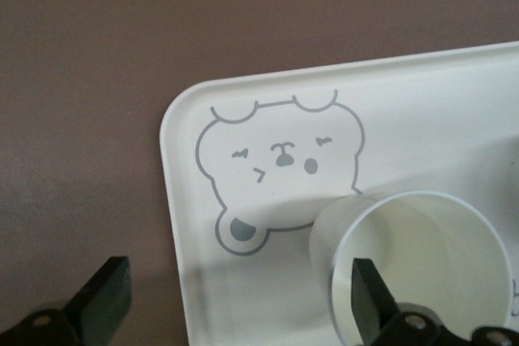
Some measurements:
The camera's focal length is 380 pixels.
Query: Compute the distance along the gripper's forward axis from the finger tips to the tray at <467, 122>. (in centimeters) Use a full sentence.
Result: Measured along the approach axis, the fingertips are short of the tray at <467, 122> by 8.1 cm.
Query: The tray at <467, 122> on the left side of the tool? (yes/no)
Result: No
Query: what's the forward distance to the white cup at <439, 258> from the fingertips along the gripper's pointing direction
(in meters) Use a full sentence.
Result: The forward offset of the white cup at <439, 258> from the gripper's fingertips along the gripper's pointing direction is 0.035 m.
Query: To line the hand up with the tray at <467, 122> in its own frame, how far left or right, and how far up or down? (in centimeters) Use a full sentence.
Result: The gripper should go 14.0 cm to the right and 6.4 cm up.
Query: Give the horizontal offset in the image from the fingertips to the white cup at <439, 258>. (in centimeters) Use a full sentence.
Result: With respect to the gripper tips, the lateral displacement of the white cup at <439, 258> is 10.3 cm to the right.
